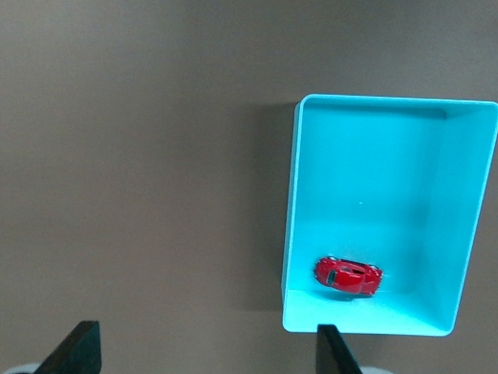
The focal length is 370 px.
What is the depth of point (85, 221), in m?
0.573
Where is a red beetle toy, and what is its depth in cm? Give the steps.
Location: (349, 276)
Endpoints: (314, 269), (380, 283)
Size in pixels = sqrt((380 - 314)^2 + (283 - 269)^2) = 67 px
True size ≈ 9.9 cm
Depth = focal length * true size / size in pixels = 370 * 9.9 / 67 = 54.7 cm
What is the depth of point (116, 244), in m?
0.583
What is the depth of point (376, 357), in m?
0.634
